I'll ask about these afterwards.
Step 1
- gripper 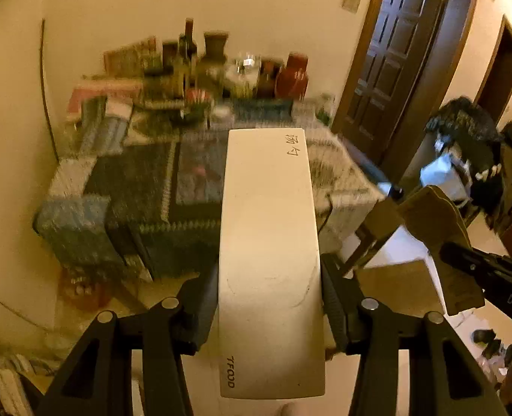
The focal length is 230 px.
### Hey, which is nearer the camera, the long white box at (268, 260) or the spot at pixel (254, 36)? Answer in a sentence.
In the depth comparison of the long white box at (268, 260) and the spot at pixel (254, 36), the closer one is the long white box at (268, 260).

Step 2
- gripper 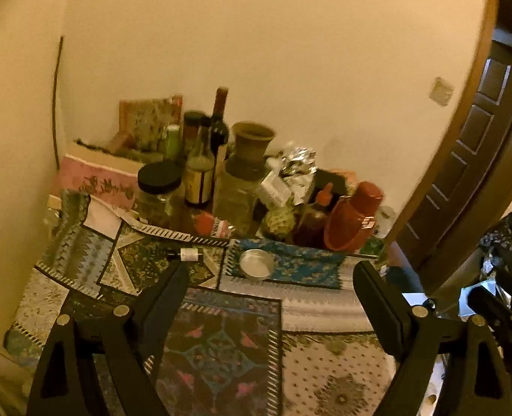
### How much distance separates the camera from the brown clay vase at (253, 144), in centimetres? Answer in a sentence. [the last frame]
The z-distance from the camera to the brown clay vase at (253, 144) is 40 cm.

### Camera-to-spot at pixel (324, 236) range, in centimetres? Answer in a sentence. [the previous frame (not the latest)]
The spot at pixel (324, 236) lies at roughly 51 cm from the camera.

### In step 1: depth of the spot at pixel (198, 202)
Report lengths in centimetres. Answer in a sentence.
The depth of the spot at pixel (198, 202) is 39 cm.

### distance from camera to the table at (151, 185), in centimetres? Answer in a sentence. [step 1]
The camera is separated from the table at (151, 185) by 41 cm.

